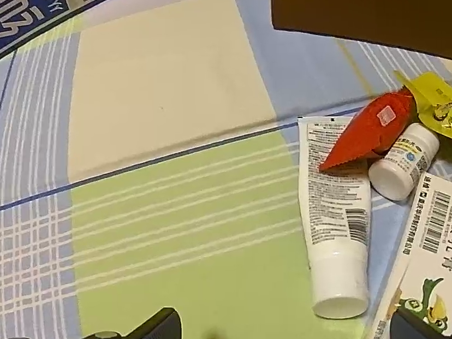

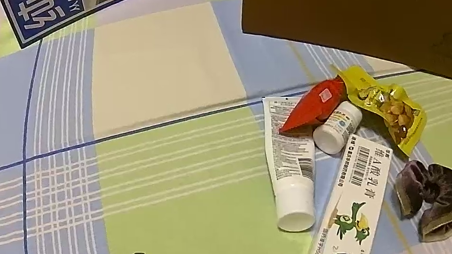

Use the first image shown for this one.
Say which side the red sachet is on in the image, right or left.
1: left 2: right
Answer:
2
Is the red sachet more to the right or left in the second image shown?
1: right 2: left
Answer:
1
